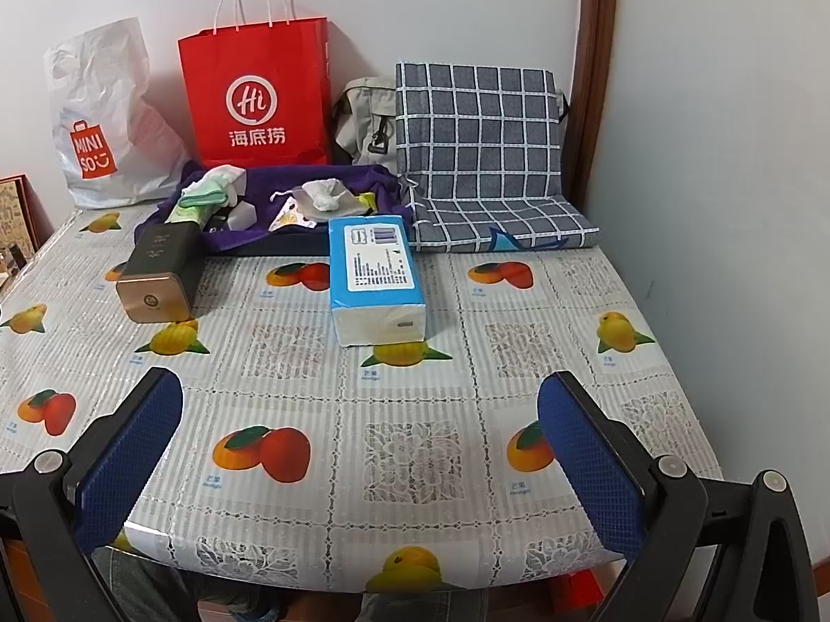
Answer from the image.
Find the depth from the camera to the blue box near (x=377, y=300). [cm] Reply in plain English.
The blue box near (x=377, y=300) sits 39.5 centimeters from the camera.
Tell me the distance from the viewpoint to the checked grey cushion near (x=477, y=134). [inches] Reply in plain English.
Seen from the camera, the checked grey cushion near (x=477, y=134) lies at a depth of 24.3 inches.
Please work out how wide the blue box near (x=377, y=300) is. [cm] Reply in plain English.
The estimated width of the blue box near (x=377, y=300) is 8.5 centimeters.
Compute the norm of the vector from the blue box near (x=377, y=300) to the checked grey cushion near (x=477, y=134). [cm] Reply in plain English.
Straight-line distance, the blue box near (x=377, y=300) to the checked grey cushion near (x=477, y=134): 35.4 centimeters.
